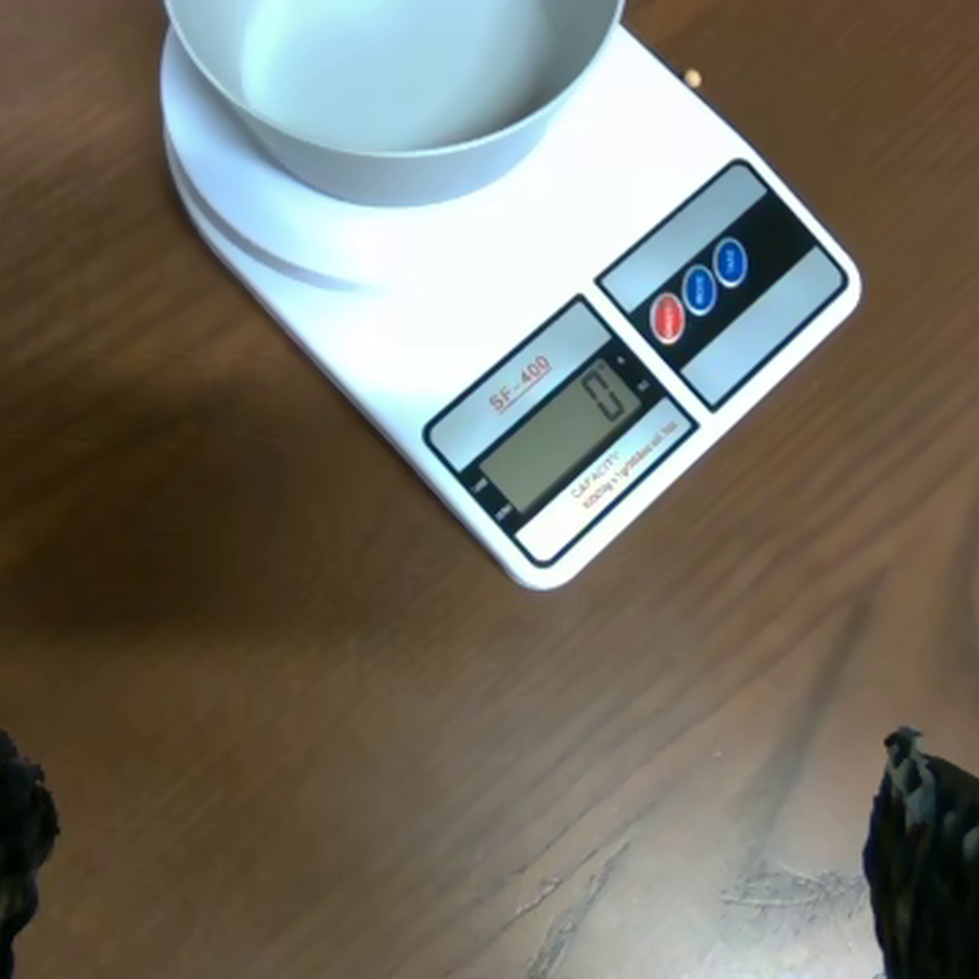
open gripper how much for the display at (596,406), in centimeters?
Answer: The display at (596,406): about 2.0 cm.
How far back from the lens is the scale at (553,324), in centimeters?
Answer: Roughly 27.0 cm.
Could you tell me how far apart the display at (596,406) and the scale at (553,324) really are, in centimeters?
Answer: Looks like 2.8 cm.
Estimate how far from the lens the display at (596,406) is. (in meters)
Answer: Approximately 0.269 m.
